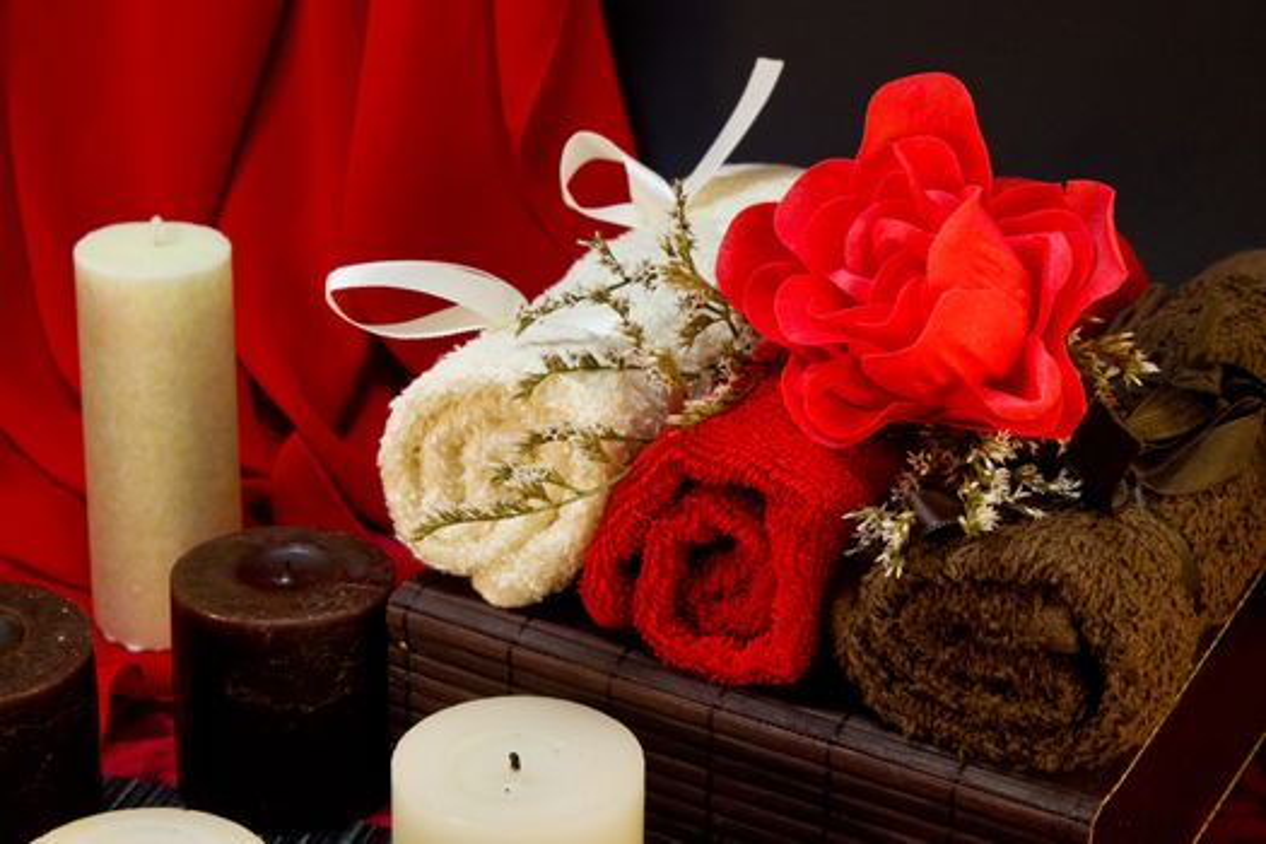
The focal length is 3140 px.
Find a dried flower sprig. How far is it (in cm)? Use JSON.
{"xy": [618, 360], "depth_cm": 109.6}
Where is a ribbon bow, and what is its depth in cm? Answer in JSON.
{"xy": [500, 295], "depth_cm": 116.5}
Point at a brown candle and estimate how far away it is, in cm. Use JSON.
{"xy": [280, 676], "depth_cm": 113.2}
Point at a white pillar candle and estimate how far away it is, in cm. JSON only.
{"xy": [153, 411], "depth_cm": 126.1}
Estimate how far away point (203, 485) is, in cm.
128.5
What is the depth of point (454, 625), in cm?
111.3
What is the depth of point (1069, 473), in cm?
104.0
